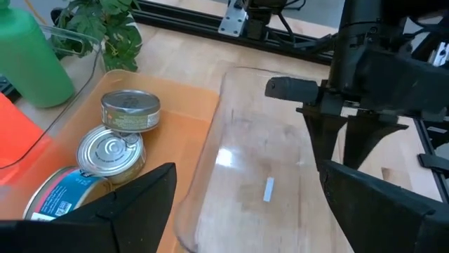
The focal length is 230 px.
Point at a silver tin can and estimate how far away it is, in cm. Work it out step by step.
Pixel: (111, 155)
Edge pixels: (78, 147), (144, 163)
Span in the image = √((144 - 78)² + (163 - 147)²) = 68 px
Real span ≈ 8.9 cm
Depth = focal length · real span / span in the image = 230 · 8.9 / 68 = 30.1 cm
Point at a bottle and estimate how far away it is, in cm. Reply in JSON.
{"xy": [31, 69], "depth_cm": 31.4}
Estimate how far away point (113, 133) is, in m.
0.328
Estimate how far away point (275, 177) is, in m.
0.355
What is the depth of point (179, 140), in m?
0.375
